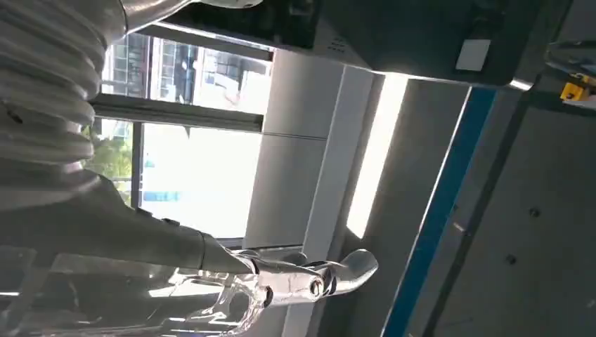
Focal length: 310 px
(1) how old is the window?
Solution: can't tell from the photo
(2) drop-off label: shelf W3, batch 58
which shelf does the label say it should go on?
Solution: it should go on shelf W3.
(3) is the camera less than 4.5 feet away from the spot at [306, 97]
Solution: no
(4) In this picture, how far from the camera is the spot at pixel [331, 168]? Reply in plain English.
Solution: The distance from the camera to the spot at pixel [331, 168] is 11.0 feet.
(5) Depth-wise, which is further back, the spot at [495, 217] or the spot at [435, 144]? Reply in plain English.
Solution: Of the spot at [495, 217] and the spot at [435, 144], the one sitting further away is the spot at [435, 144].
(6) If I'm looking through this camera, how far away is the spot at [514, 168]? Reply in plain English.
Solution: From the viewpoint of this photo, the spot at [514, 168] is 7.6 feet away.
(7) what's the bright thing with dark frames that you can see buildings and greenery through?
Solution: a window
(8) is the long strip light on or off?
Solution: the strip light is on and glowing white.
